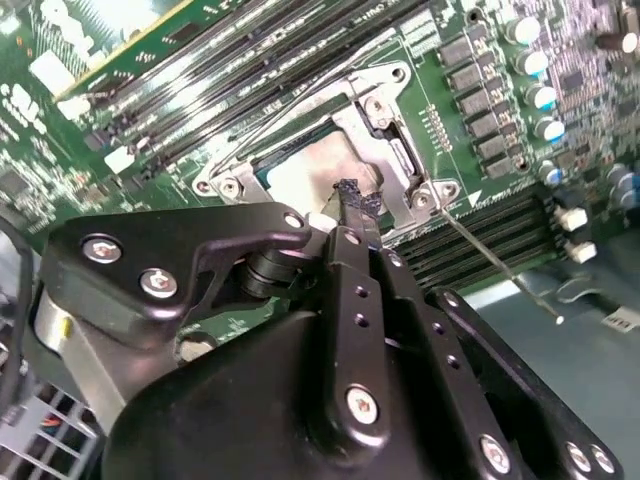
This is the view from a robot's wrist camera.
<question>Which is the more distant of the silver cpu cover located at <392, 150> and pixel <147, 45>?
1. the silver cpu cover located at <392, 150>
2. pixel <147, 45></question>
<answer>1</answer>
<question>Which is the more distant of pixel <106, 403> and pixel <43, 79>?
1. pixel <43, 79>
2. pixel <106, 403></question>
<answer>1</answer>
<question>Which is the more distant of pixel <639, 273> and pixel <177, 215>?
1. pixel <639, 273>
2. pixel <177, 215></question>
<answer>1</answer>
